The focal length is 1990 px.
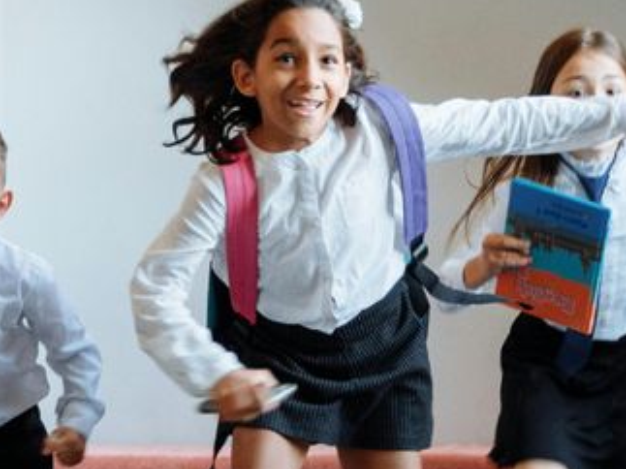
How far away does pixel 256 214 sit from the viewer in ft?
9.92

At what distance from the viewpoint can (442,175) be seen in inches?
209

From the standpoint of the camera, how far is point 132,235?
5.35 m

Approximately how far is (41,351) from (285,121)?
2.29 metres

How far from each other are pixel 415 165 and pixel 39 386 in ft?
2.99

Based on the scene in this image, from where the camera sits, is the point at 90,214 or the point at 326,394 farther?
the point at 90,214

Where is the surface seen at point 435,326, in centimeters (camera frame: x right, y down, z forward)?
(33, 25, 537)

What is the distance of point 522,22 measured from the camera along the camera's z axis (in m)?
5.27

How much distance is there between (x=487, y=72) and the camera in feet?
17.3

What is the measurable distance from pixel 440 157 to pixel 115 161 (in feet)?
7.42

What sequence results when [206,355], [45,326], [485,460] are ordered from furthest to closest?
[485,460] → [45,326] → [206,355]

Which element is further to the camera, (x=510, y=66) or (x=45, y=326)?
(x=510, y=66)

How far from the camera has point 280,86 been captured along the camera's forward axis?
3.04 metres

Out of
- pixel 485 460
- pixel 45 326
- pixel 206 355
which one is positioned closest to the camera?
pixel 206 355

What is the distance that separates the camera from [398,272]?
10.2 feet

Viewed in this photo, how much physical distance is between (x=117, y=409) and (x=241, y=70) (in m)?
2.37

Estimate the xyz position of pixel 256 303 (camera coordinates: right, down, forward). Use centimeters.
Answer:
(-9, 11, 306)

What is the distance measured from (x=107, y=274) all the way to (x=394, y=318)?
7.68 feet

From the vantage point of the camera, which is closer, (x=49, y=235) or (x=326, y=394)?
(x=326, y=394)

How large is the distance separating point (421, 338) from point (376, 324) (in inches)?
4.7

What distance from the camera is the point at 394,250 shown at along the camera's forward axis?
3.11m

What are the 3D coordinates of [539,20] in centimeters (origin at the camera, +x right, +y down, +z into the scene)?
(60, -57, 528)

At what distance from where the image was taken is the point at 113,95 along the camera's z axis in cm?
536
